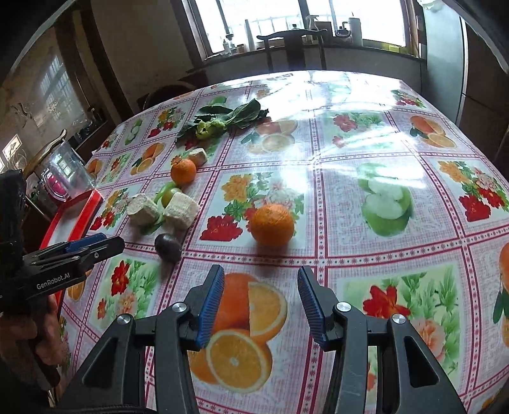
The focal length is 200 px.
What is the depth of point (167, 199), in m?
0.198
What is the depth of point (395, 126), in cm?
20.7
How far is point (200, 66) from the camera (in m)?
1.167
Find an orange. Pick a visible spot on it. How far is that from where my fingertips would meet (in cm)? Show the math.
Where the fingertips would meet: at (261, 273), depth ~ 12.9 cm
Orange: at (271, 224), depth ~ 14.0 cm
Ahead = object depth - fingertip depth = 14.0 - 12.9 = 1.1 cm
Right of the fingertips ~ 0.7 cm
Down from the fingertips ~ -3.2 cm
Total distance = sqrt(ahead**2 + right**2 + down**2) = sqrt(1.1**2 + 0.7**2 + (-3.2)**2) = 3.5 cm
